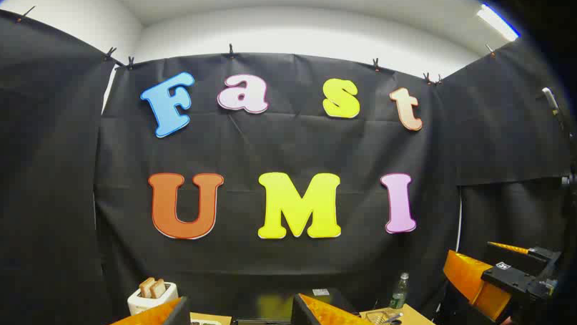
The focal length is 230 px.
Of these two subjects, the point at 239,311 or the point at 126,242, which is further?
the point at 126,242

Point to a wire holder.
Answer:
[381,316]

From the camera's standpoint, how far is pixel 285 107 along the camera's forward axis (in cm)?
98.2

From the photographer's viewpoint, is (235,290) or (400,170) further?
(400,170)

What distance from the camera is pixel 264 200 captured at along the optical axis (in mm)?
855

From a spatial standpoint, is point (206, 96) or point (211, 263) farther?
point (206, 96)

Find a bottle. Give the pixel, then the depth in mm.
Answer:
[400,290], 601 mm

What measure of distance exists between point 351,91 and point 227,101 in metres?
0.586

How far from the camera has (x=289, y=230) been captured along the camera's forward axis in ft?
2.762

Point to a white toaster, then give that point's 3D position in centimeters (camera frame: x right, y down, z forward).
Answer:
(151, 298), at (-38.9, 43.7, 46.1)

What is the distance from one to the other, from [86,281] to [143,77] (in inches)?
42.37

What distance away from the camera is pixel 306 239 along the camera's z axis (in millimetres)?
831

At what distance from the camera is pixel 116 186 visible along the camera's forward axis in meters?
0.706

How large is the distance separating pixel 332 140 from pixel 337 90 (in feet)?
0.985

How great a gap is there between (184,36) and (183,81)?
17.20 inches

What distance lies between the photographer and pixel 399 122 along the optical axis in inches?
39.54

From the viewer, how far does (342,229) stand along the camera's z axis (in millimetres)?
867

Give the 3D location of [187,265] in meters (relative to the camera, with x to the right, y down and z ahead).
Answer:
(-0.374, 0.437, 0.717)

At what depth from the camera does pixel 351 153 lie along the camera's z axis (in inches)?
38.39

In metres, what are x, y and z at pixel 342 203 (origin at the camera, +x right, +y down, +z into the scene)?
(0.222, 0.181, 0.899)
